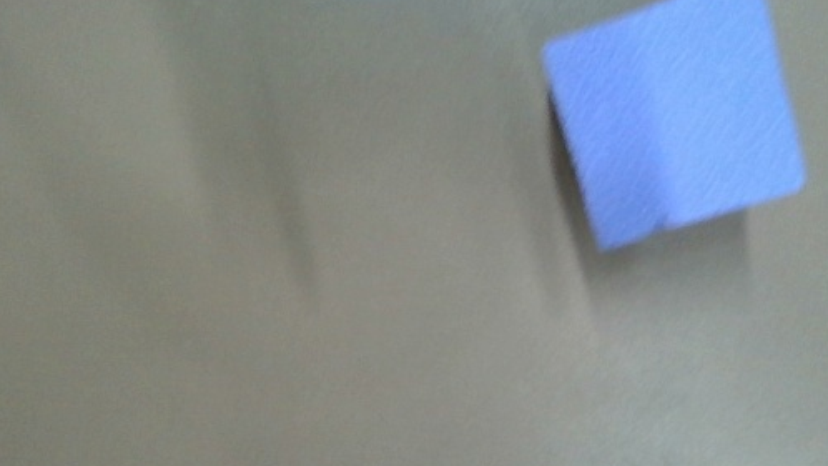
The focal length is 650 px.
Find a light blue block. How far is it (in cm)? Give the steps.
Pixel: (670, 100)
Endpoints: (567, 144), (782, 78)
Apparent size = √((782 − 567)² + (144 − 78)²) = 225 px
True size ≈ 5.9 cm
Distance from the camera = focal length × true size ÷ apparent size = 650 × 5.9 ÷ 225 = 17.0 cm
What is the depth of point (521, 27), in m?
0.23
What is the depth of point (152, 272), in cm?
26.7
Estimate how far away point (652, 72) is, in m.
0.17
